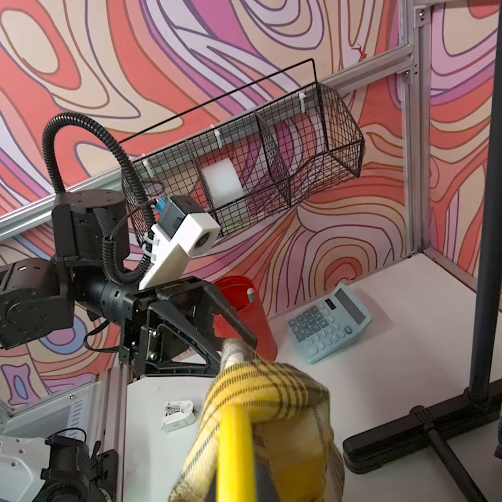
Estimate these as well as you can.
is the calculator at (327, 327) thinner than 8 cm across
No.
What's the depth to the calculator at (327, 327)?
68.7 cm.
